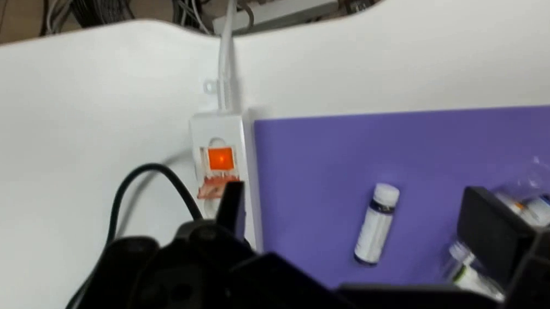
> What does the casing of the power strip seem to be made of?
White plastic
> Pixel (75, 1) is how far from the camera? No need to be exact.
46 inches
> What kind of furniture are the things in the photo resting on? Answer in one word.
Table
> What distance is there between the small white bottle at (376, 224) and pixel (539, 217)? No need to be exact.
6 inches
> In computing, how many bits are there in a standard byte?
Eight bits
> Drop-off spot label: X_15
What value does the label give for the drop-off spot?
The label gives the drop-off spot as X_15.
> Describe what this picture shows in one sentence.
A robot gripper's dark parts are seen over a white tabletop with a white power strip that has an orange switch, a purple mat, and a few small bottles, one of them lying on its own on the mat.
